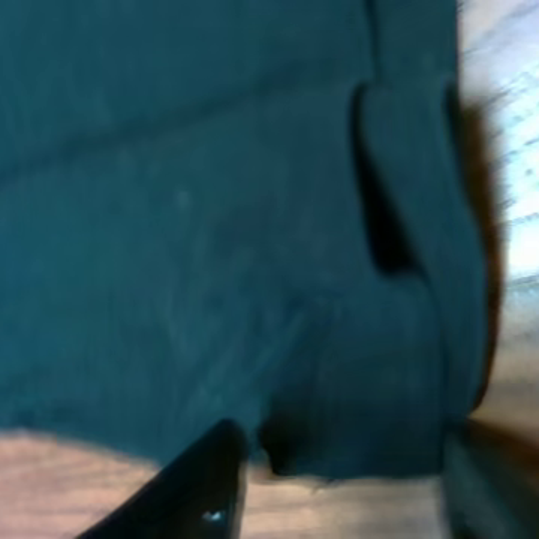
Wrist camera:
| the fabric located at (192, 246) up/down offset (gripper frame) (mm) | up by 24 |
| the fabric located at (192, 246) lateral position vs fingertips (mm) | left by 38 |
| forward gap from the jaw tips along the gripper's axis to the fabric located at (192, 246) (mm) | 44 |
